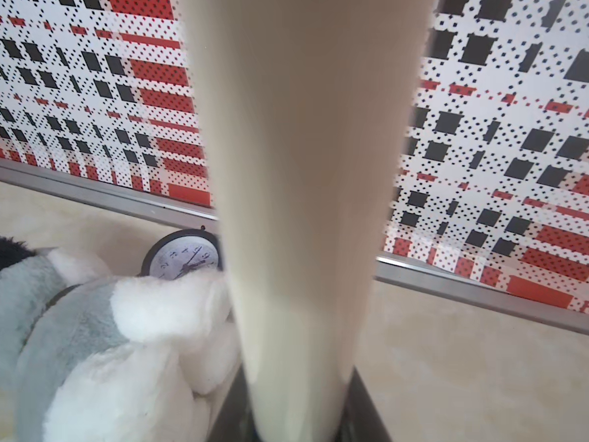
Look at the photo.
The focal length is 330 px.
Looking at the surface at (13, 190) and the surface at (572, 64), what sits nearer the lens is the surface at (572, 64).
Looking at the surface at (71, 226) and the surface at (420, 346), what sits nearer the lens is the surface at (420, 346).
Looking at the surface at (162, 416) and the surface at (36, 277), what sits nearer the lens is the surface at (162, 416).
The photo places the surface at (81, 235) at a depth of 42.7 cm.
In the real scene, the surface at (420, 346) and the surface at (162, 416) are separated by 25.7 cm, point to point.
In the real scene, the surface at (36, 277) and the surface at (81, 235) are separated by 16.6 cm, point to point.
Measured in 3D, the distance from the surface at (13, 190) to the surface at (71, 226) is 12.8 cm.
